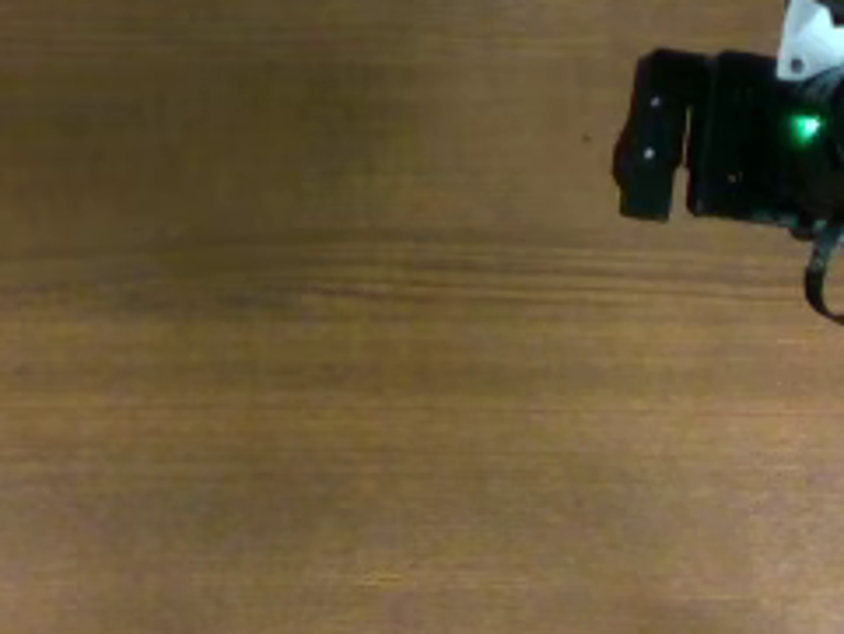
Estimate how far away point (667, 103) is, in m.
0.632
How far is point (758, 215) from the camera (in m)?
0.614
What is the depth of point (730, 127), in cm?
61.4
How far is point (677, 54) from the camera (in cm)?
63.4
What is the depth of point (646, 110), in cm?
63.0
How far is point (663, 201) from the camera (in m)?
0.636
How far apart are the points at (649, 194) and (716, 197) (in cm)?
3.1
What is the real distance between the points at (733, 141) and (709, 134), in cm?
1.0
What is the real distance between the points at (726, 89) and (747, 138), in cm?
2.1
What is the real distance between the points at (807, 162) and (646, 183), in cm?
7.1
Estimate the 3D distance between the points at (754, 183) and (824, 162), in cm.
4.5
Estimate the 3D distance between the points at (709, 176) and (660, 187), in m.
0.028
